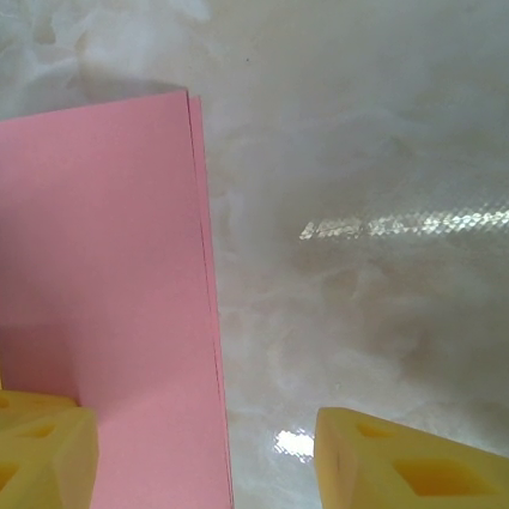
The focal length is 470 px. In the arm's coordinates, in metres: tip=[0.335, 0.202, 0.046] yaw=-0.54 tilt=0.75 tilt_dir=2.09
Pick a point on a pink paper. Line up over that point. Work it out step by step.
Pink paper: at (92, 199)
Going straight down, the gripper lands at: (296, 376)
Gap right in the picture ~ -0.049 m
Gap up in the picture ~ 0.045 m
Picture right, in the arm's axes = (cos(yaw), sin(yaw)) = (cos(-0.54), sin(-0.54)) = (0.858, -0.514)
Picture up, in the arm's axes = (-sin(yaw), cos(yaw)) = (0.514, 0.858)
Move = gap right * picture right + gap up * picture up = -0.049 * (0.858, -0.514) + 0.045 * (0.514, 0.858) = (-0.019, 0.064) m
Goal = tip + move = (0.335, 0.202) + (-0.019, 0.064) = (0.316, 0.266) m
Distance to move = sqrt((-0.019)**2 + 0.064**2) = 0.067 m
Already lined up (within 0.02 m)? 0.067 >= 0.02, so no
